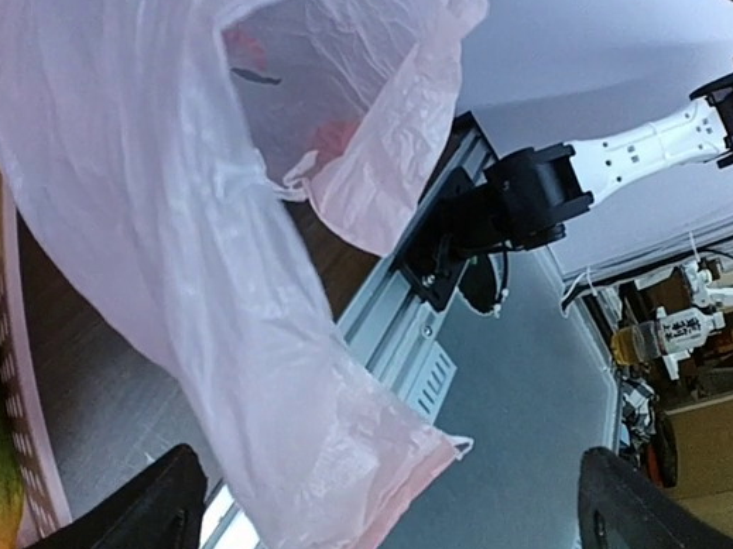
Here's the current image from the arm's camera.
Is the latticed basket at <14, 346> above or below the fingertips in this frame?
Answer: above
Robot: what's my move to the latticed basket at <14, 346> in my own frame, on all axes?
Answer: 126 millimeters to the left / 1 millimeter up / 32 millimeters forward
